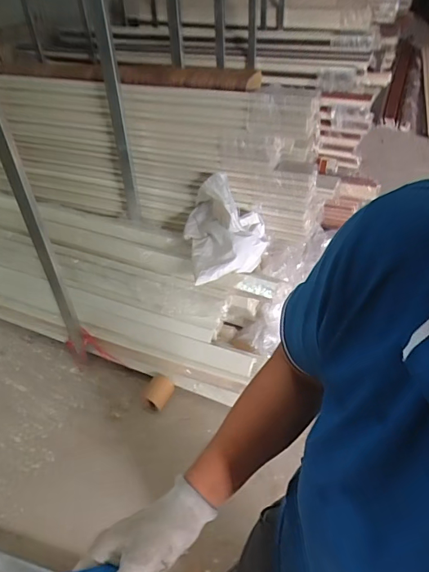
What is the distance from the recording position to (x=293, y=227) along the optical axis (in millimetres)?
1488

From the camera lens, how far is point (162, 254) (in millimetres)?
1577

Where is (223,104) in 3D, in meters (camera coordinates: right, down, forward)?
(0.027, -0.555, 1.279)

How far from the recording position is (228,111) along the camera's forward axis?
4.222 ft

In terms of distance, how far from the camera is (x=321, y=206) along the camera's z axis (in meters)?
1.560

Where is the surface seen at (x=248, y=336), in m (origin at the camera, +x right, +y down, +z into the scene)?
(0.129, 0.192, 1.579)

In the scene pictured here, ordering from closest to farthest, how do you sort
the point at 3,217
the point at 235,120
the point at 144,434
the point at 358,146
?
the point at 235,120
the point at 144,434
the point at 3,217
the point at 358,146

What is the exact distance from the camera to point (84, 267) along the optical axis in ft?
5.316

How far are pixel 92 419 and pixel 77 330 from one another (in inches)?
12.63

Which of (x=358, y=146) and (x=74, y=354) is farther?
(x=358, y=146)

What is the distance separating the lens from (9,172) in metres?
1.077

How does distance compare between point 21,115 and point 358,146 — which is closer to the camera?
point 21,115

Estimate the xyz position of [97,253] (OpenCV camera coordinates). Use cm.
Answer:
(-46.0, -12.7, 163.9)

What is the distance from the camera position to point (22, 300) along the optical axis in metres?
1.657

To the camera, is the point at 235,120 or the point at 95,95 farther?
the point at 95,95

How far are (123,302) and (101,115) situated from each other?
0.682 meters

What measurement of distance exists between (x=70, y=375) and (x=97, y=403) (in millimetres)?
182

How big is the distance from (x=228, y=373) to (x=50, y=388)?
71.1 centimetres

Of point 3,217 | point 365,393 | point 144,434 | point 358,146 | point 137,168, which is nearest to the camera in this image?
point 365,393

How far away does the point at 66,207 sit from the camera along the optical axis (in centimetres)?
183.5

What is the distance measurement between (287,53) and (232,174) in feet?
3.789

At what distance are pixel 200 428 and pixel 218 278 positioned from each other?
1.727 feet

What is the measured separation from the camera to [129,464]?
1417mm
